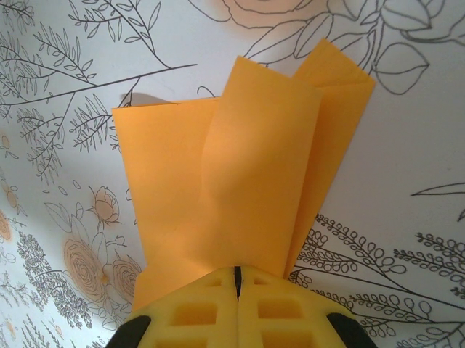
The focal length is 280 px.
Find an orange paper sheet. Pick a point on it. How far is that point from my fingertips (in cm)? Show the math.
Where the fingertips would meet: pixel (238, 281), depth ≈ 9.3 cm
Orange paper sheet: pixel (229, 173), depth ≈ 8.0 cm
Forward = object depth − fingertip depth = 8.0 − 9.3 = -1.3 cm
Right of the fingertips ≈ -0.3 cm
Down from the fingertips ≈ -3.6 cm
Straight-line distance = √(forward² + right² + down²) = √((-1.3)² + (-0.3)² + (-3.6)²) = 3.8 cm
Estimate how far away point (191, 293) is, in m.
0.072
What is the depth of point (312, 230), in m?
0.076
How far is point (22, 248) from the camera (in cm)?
19.9
